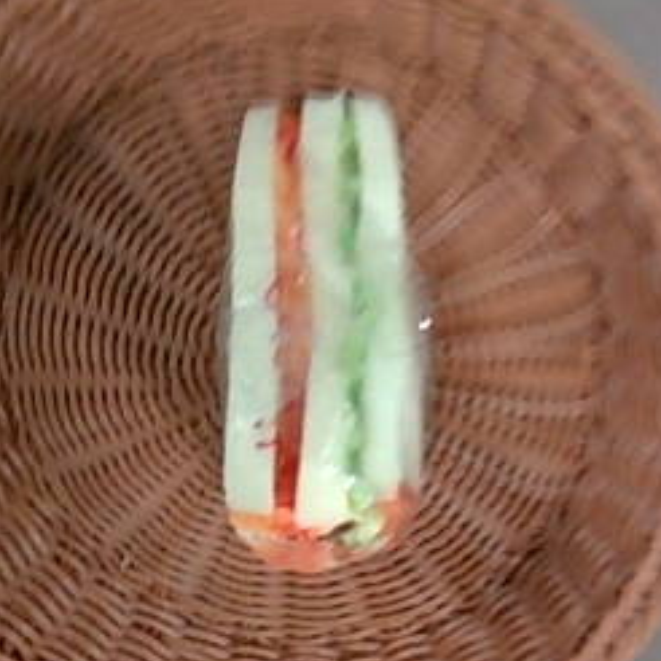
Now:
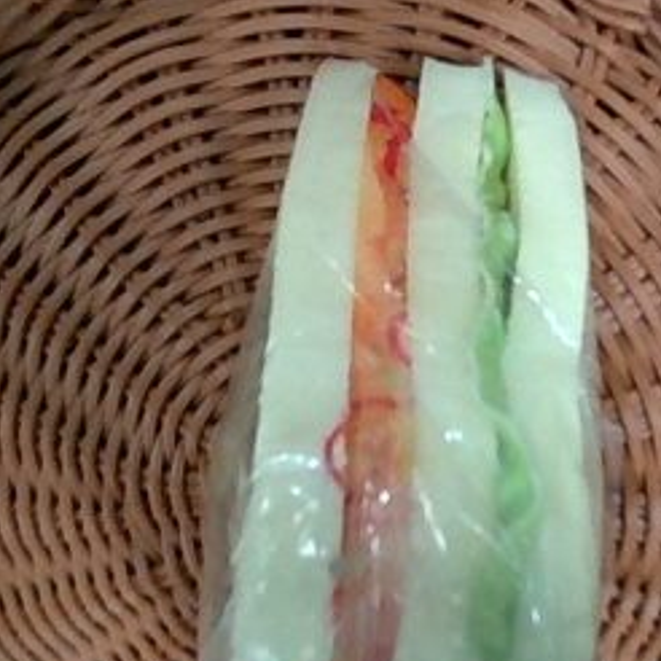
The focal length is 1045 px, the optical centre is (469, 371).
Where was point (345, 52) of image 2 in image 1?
[261, 101]
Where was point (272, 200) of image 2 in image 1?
[229, 189]
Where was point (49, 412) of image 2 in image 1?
[120, 340]
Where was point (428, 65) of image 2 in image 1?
[306, 102]
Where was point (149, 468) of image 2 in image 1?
[184, 365]
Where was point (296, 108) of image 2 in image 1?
[237, 137]
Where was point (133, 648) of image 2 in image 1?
[188, 481]
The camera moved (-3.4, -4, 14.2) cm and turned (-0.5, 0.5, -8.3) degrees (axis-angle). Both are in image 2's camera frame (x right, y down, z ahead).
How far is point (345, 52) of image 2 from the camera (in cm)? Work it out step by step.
Match in image 1: (261, 101)
Lens distortion: small
Corrected for the turn = (261, 101) rotated by (0.5, -0.5, 8.3) degrees = (293, 63)
Shift in x = 293 - 345 = -52 px
Pixels from centre = 293 - 469 = -176 px
Depth = (focal length * move right - pixels from centre * move ahead) / shift = (1045 * (-3.4) - (-176) * 14.2) / (-52) = (-3553 - (-2499.2)) / (-52) = -1053.8 / (-52) = 20.3 cm
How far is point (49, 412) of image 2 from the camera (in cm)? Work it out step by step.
Match in image 1: (120, 340)
Lens distortion: small
Corrected for the turn = (120, 340) rotated by (0.5, -0.5, 8.3) degrees = (119, 280)
Shift in y = 280 - 412 = -132 px
Pixels from centre = 280 - 371 = -91 px
Depth = (focal length * move down - pixels from centre * move ahead) / shift = (1045 * (-4) - (-91) * 14.2) / (-132) = (-4180 - (-1292.2)) / (-132) = -2887.8 / (-132) = 21.9 cm
